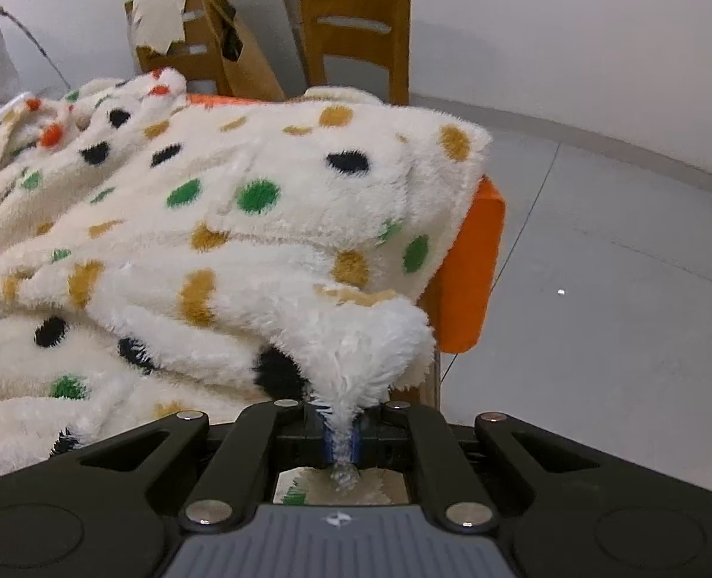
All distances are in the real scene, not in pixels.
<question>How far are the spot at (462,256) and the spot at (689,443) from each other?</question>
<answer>~853 millimeters.</answer>
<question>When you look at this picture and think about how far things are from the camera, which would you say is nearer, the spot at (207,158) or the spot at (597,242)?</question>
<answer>The spot at (207,158).</answer>
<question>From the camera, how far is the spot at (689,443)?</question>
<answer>~815 millimeters.</answer>
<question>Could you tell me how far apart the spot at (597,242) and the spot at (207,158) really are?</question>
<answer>~1270 millimeters.</answer>
